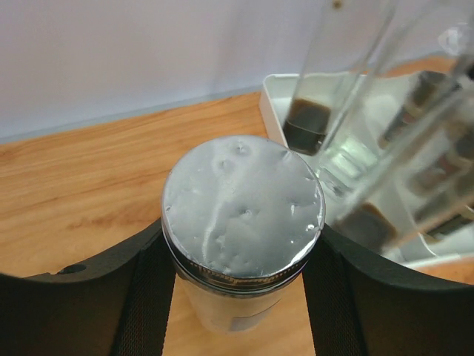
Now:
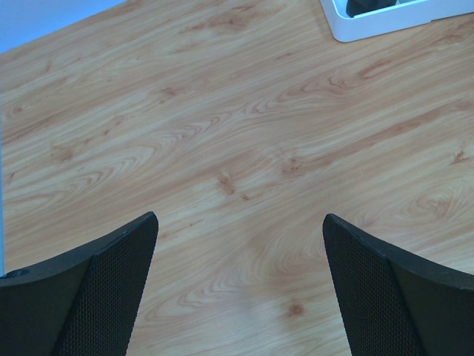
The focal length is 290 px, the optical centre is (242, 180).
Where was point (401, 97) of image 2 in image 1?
out of view
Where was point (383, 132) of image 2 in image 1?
out of view
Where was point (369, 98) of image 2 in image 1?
out of view
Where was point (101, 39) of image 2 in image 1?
out of view
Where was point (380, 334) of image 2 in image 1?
on the gripper
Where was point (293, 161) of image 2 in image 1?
out of view
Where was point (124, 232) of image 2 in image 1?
on the gripper
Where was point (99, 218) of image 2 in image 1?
out of view
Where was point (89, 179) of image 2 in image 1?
out of view
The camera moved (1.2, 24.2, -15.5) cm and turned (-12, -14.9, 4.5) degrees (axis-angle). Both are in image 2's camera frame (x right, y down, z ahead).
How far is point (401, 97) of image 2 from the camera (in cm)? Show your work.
Same point in image 1: out of view, so can't triangulate
Depth by eye ≈ 37.9 cm
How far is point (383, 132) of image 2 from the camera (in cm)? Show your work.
Same point in image 1: out of view, so can't triangulate
Depth by eye ≈ 36.7 cm
